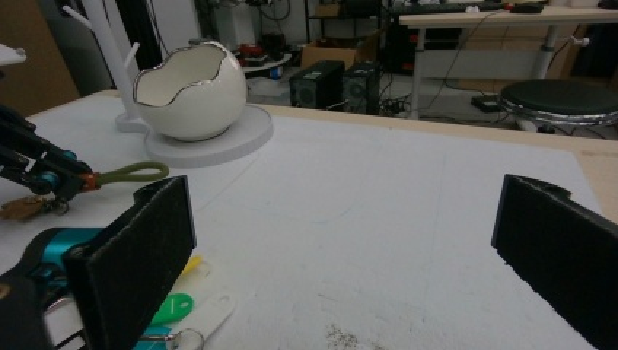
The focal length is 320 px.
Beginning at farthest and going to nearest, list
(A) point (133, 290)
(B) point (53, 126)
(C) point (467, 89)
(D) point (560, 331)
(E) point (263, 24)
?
(E) point (263, 24) → (C) point (467, 89) → (B) point (53, 126) → (D) point (560, 331) → (A) point (133, 290)

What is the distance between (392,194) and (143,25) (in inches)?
57.69

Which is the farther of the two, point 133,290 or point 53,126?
point 53,126

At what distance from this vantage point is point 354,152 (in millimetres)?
365

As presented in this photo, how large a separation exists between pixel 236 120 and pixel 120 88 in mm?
180

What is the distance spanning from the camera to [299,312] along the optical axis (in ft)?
0.655

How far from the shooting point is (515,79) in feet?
5.589

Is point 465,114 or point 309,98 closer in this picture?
point 309,98

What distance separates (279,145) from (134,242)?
335mm

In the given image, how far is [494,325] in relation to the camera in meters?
0.184

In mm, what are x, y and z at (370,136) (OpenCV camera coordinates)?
(78, -48, 397)

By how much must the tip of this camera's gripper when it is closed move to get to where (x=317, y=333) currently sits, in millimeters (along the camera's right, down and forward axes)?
(-4, 88, 76)

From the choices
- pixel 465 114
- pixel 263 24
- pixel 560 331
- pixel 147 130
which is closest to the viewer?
pixel 560 331

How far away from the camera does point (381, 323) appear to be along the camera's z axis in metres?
0.190

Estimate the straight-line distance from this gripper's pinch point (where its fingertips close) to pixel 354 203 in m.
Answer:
0.179

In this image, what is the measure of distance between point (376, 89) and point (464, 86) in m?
0.783

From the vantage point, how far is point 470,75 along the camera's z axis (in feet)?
5.777

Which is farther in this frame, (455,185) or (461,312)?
(455,185)

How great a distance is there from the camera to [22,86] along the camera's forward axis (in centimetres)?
139.0

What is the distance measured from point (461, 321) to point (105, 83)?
227.6cm

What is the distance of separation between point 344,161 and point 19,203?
325mm

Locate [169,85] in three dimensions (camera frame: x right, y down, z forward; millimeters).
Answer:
(-185, -118, 419)

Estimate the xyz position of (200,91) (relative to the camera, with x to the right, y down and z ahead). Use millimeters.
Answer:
(-115, -88, 334)

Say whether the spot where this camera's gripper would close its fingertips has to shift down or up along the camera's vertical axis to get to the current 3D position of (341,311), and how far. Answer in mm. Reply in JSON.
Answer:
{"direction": "down", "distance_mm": 80}

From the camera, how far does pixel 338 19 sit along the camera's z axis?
2.860m

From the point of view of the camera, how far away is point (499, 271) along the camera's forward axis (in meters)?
0.215

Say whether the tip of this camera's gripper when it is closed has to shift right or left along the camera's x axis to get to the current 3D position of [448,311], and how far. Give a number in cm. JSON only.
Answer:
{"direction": "right", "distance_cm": 7.7}
